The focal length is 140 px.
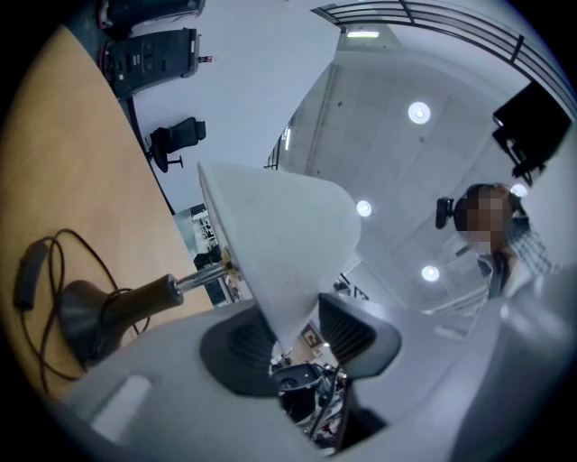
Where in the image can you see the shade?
(279, 244)

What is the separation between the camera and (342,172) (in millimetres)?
4967

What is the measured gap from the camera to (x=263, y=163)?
2776 mm

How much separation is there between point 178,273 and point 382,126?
17.635ft

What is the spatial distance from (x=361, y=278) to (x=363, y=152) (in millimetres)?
4226

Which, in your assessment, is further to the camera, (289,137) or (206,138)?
(289,137)

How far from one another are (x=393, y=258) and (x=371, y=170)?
3279 millimetres

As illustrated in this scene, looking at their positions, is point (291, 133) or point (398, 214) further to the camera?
point (291, 133)

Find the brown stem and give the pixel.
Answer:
[145, 299]

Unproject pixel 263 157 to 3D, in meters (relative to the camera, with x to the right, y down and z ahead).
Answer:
(-0.630, -1.544, 2.652)

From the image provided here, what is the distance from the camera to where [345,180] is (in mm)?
4981

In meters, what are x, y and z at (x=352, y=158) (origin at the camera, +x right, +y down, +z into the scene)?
(2.177, -2.619, 4.395)

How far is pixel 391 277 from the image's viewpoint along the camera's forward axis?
3.797 m

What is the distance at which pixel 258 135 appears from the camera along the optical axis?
2.184 m

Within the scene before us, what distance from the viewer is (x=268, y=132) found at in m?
2.229

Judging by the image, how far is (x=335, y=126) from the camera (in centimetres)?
435.6

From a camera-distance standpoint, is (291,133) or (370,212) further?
(291,133)

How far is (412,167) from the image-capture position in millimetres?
2990

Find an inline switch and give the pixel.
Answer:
(32,271)

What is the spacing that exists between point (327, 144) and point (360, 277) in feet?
17.044
